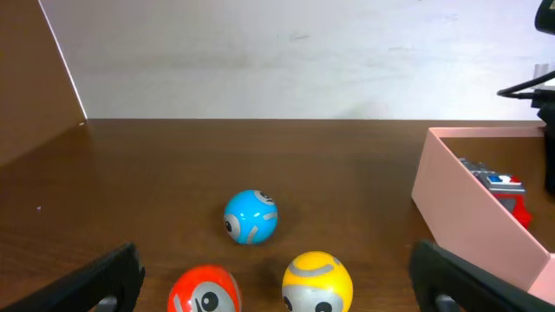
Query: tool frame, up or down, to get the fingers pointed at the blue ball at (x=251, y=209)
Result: Down.
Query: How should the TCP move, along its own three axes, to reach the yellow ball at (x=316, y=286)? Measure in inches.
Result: Right by 1.2 inches, then down by 4.4 inches, then forward by 3.1 inches.
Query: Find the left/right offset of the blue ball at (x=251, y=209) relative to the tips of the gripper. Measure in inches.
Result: Left by 1.1 inches.
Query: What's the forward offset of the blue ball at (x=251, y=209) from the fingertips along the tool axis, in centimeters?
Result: 16.9 centimeters.
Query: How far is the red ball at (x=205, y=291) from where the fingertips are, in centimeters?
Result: 14.2 centimeters.
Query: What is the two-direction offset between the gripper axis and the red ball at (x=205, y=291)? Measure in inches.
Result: Left by 2.1 inches, then down by 4.3 inches.
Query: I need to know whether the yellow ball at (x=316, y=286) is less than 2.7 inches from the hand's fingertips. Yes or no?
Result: No.
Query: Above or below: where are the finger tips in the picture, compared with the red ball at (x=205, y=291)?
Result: Above.
